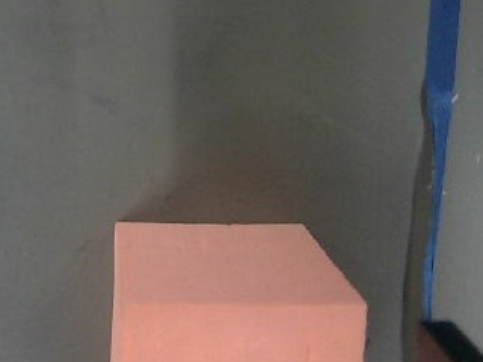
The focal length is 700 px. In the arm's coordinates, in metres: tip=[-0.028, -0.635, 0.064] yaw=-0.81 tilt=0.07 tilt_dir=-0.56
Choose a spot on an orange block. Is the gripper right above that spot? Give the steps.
Orange block: at (240, 326)
Going straight down, the gripper lands at: (193, 328)
Gap right in the image ≈ 0.011 m
Gap up in the image ≈ 0.000 m
Image right, in the arm's axes = (cos(yaw), sin(yaw)) = (cos(-0.81), sin(-0.81)) = (0.689, -0.724)
Image up, in the arm's axes = (-sin(yaw), cos(yaw)) = (0.724, 0.689)
Move = gap right * image right + gap up * image up = 0.011 * (0.689, -0.724) + 0.000 * (0.724, 0.689) = (0.008, -0.008) m
Goal = tip + move = (-0.028, -0.635) + (0.008, -0.008) = (-0.020, -0.643) m
Distance to move = sqrt(0.008^2 + (-0.008)^2) = 0.011 m
Lined up (within 0.02 m)? 0.011 < 0.02, so yes
